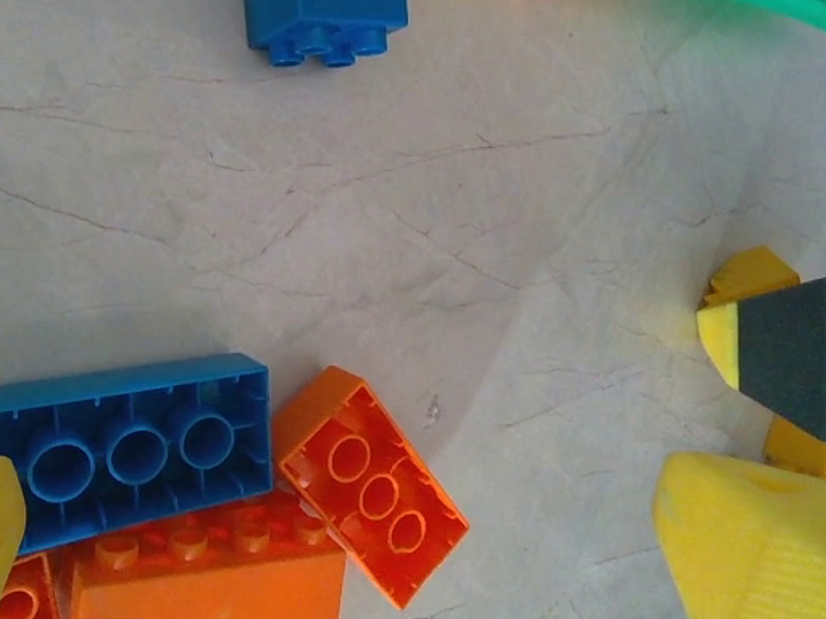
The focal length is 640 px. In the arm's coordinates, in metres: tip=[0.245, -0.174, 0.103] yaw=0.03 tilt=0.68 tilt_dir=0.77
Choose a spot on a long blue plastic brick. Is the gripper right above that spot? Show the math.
Long blue plastic brick: pixel (123, 427)
Spot straight below the gripper: (193, 394)
Offset right in the image ≈ -0.016 m
Offset up in the image ≈ -0.006 m
Image right, in the arm's axes = (cos(yaw), sin(yaw)) = (cos(0.03), sin(0.03)) = (1.000, 0.030)
Image up, in the arm's axes = (-sin(yaw), cos(yaw)) = (-0.030, 1.000)
Move = offset right × image right + offset up × image up = -0.016 × (1.000, 0.030) + (-0.006) × (-0.030, 1.000) = (-0.016, -0.006) m
New position = tip + move = (0.245, -0.174) + (-0.016, -0.006) = (0.229, -0.180) m
Length of the move = √((-0.016)² + (-0.006)²) = 0.017 m
Lined up (within 0.02 m)? 0.017 < 0.02, so yes
